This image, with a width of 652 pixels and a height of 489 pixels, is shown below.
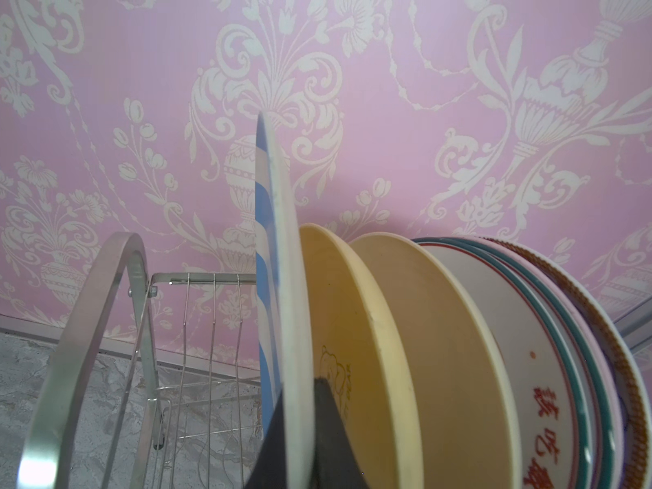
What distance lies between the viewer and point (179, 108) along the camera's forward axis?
0.286 m

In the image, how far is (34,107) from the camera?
28.0 centimetres

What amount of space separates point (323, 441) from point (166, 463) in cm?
48.6

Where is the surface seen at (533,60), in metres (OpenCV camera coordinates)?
(0.194, -0.162, 0.273)

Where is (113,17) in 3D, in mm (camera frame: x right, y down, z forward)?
(-203, -202, 240)

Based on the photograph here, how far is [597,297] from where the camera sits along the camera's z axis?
45.2cm

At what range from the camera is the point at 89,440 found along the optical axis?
385mm

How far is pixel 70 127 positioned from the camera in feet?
0.961

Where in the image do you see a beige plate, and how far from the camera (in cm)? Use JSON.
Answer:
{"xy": [438, 339], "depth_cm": 14.9}

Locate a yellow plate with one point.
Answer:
(353, 339)

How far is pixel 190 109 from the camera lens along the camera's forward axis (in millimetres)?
287

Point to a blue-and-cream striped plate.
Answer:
(277,253)

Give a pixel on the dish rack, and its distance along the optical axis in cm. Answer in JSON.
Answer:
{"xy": [87, 339], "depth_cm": 11.2}

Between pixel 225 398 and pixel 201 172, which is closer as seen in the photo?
pixel 201 172

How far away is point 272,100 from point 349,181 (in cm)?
12.3

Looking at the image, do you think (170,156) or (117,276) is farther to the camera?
(170,156)

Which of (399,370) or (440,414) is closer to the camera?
(399,370)

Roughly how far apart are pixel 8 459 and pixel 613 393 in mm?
636

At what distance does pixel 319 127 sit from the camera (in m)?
0.302

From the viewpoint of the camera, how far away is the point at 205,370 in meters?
0.519

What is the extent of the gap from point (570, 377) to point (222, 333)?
1.572 feet
